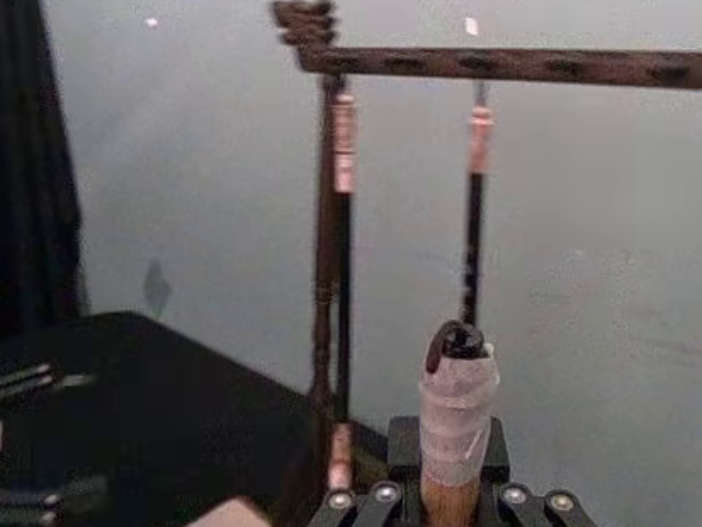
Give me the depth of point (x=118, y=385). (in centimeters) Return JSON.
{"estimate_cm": 74.3}

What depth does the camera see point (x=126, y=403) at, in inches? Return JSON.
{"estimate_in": 27.6}

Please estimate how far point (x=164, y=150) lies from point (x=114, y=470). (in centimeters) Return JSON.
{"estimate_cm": 37.1}

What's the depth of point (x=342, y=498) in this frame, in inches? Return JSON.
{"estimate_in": 5.3}

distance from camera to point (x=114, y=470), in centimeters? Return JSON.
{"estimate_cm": 59.3}

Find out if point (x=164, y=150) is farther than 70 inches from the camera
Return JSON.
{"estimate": false}

